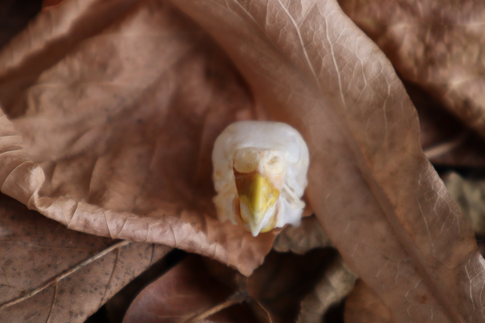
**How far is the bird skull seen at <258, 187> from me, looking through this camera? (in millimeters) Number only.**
75

